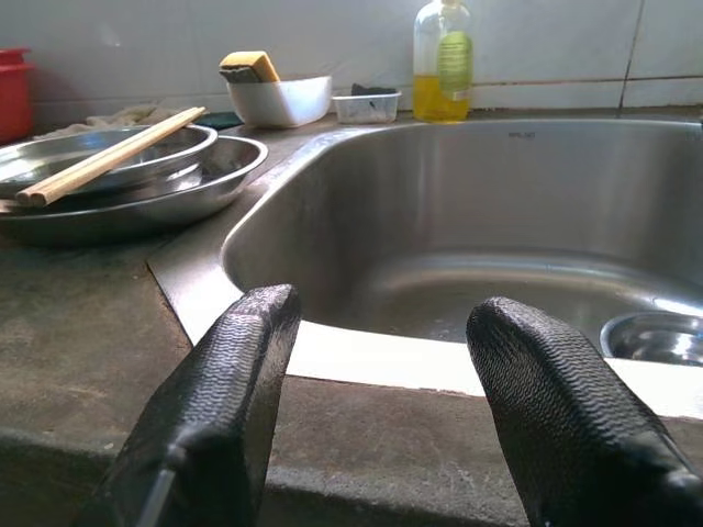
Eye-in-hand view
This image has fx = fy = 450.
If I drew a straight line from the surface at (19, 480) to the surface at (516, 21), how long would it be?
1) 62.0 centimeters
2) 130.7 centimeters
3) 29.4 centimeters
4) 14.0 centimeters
1)
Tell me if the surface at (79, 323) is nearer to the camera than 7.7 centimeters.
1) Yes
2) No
2)
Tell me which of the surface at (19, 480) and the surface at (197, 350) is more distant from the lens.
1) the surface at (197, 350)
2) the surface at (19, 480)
2)
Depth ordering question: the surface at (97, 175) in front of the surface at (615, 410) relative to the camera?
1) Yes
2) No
2)
